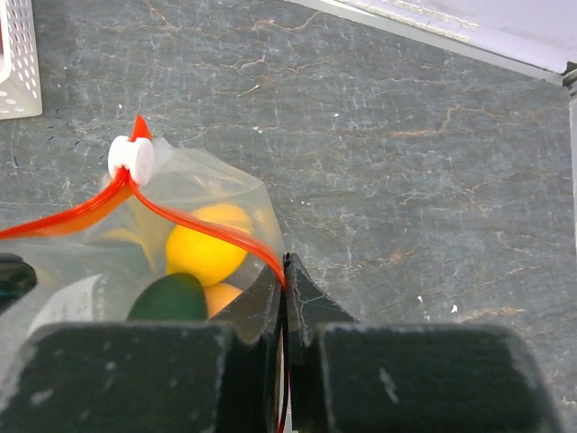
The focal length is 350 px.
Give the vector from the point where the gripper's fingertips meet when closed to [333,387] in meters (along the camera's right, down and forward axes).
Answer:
(0.006, -0.002, -0.118)

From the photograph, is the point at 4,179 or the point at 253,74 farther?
the point at 253,74

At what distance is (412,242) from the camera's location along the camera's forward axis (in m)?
0.44

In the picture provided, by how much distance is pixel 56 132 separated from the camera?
0.39 m

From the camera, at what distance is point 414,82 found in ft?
1.65

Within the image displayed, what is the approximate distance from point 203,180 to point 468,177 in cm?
35.6

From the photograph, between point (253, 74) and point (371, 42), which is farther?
point (371, 42)

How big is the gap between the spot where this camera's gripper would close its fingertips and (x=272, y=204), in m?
0.27

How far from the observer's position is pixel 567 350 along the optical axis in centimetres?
44.9

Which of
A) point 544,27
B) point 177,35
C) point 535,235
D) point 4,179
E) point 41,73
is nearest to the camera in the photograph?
point 4,179

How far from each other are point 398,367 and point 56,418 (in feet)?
0.10

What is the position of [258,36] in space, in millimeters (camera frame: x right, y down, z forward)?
(-41, -245, 474)

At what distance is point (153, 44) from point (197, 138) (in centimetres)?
13.9

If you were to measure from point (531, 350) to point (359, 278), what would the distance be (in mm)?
243

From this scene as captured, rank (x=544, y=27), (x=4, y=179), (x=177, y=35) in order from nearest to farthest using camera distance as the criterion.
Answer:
(x=4, y=179), (x=177, y=35), (x=544, y=27)

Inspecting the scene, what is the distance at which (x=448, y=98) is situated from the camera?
509 millimetres

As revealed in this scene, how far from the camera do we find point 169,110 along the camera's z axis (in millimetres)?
426

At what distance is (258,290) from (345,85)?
439 millimetres

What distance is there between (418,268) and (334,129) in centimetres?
20.7

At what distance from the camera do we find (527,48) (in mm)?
552

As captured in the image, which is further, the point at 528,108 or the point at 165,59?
the point at 528,108

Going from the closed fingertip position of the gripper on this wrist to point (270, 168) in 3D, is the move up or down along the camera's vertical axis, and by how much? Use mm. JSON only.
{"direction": "up", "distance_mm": 77}

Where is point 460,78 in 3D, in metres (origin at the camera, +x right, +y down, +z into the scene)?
(0.257, -0.209, 0.522)

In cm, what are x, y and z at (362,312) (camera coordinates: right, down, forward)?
(8.7, 11.1, 41.1)

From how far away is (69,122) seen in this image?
0.40m

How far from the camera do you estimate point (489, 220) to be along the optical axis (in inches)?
18.64

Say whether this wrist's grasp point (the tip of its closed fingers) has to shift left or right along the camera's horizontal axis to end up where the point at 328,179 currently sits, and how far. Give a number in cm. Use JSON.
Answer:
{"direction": "right", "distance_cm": 5.2}
